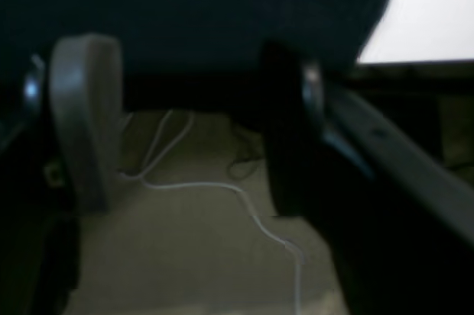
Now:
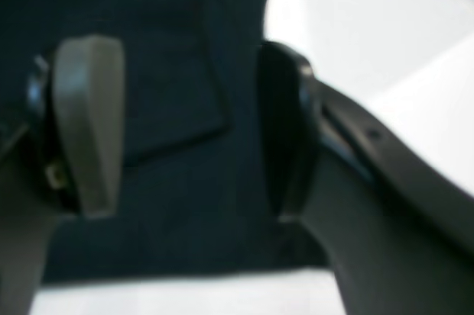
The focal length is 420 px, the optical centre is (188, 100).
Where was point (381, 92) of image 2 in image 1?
out of view
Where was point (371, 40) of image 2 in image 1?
out of view
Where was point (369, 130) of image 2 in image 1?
on the gripper
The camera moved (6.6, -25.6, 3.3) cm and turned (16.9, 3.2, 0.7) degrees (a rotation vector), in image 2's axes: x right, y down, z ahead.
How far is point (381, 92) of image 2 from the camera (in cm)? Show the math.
Match in image 1: out of view, so can't triangulate
Estimated depth ≈ 23.8 cm
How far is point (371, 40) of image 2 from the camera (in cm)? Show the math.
Match in image 1: out of view, so can't triangulate
Estimated depth ≈ 24.5 cm
